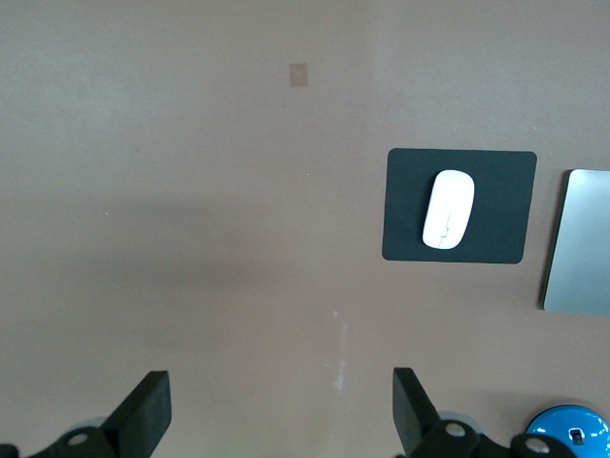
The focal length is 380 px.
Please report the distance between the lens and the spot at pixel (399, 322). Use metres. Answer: 0.579 m
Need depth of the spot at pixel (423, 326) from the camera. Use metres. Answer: 0.579 m
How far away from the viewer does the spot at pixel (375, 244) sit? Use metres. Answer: 0.556 m
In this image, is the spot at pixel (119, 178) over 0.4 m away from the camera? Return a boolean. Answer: True
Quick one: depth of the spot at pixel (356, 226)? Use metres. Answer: 0.552 m
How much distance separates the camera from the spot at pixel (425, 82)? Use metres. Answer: 0.508 m
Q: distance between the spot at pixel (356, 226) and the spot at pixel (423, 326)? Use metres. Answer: 0.190 m
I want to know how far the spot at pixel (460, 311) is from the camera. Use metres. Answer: 0.571 m
